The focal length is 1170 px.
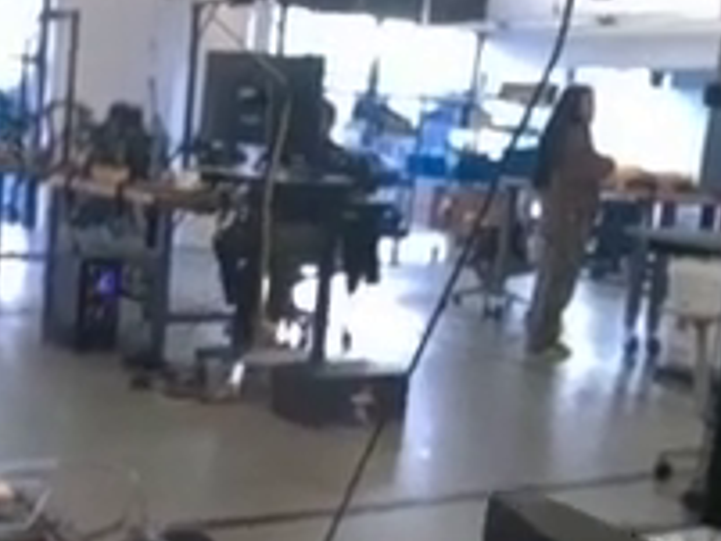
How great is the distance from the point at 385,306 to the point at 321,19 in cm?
136.8

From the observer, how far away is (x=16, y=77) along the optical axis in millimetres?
5131

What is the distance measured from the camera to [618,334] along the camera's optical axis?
5515 mm

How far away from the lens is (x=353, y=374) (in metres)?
4.660

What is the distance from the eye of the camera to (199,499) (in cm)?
349.5

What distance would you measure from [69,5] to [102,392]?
1844mm

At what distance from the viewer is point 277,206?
4.736 meters

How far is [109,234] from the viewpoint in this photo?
504.3 cm

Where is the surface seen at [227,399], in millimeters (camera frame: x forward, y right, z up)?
(4736, -552, -527)

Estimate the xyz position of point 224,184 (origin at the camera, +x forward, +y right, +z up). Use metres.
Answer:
(4.752, -0.568, 0.349)

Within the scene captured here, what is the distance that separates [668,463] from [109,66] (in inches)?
115.57

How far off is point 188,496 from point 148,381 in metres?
1.389

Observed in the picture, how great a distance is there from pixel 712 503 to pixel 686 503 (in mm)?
655

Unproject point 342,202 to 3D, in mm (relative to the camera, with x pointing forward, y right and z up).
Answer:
(4840, -94, 274)

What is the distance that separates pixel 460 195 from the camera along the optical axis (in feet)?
18.141

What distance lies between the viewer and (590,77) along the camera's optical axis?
5.505 metres

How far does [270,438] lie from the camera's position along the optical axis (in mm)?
4276
